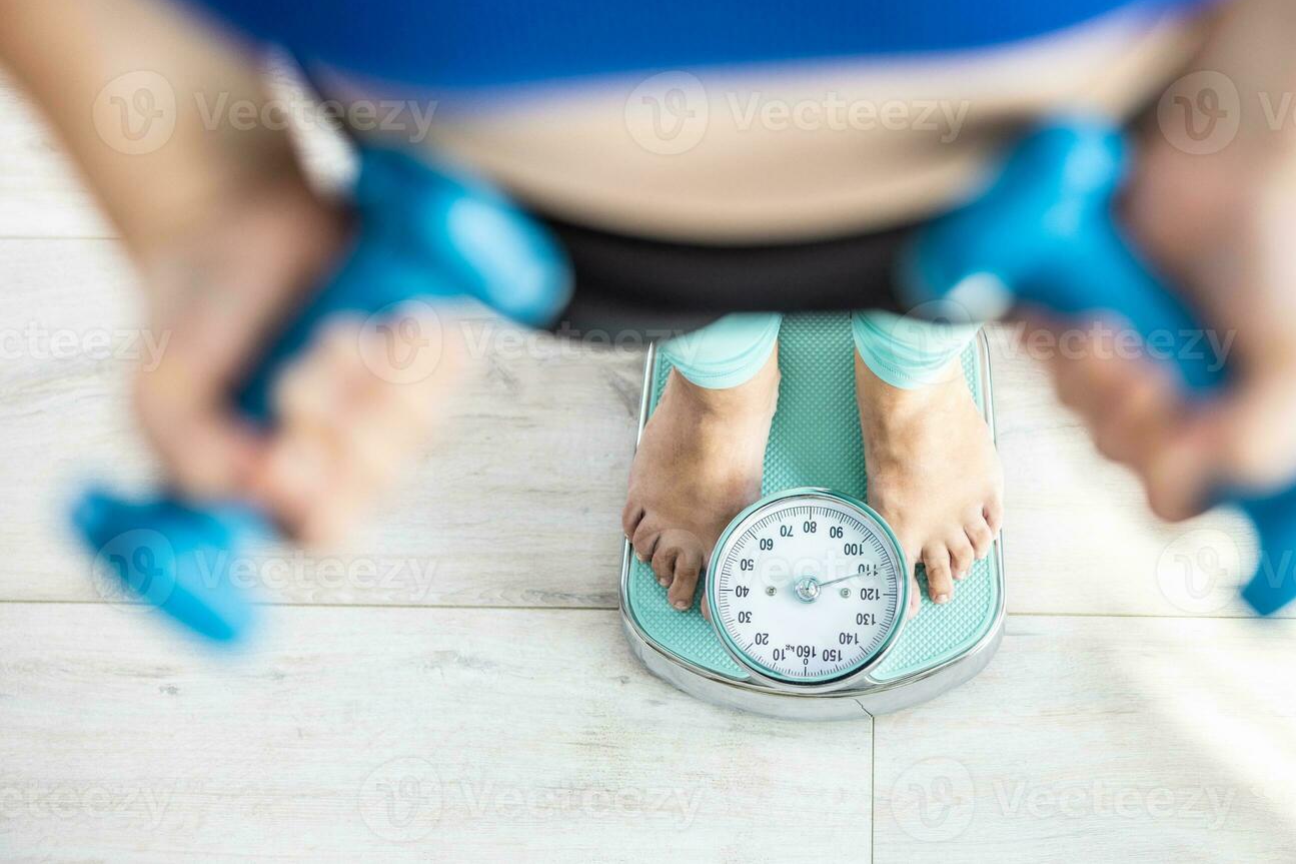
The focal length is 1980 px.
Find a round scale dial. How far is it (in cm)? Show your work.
Position in the image: (808, 588)
Edge pixels: (705, 592), (908, 584)
Apparent size = √((908 − 705)² + (592 − 584)²) = 203 px
True size ≈ 13.2 cm
Distance from the camera = focal length × true size / apparent size = 1980 × 13.2 / 203 = 128.7 cm
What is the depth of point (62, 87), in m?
0.730
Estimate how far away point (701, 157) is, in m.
0.734
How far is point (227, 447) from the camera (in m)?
0.774
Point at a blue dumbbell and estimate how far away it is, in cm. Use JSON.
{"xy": [1108, 276], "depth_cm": 74.8}
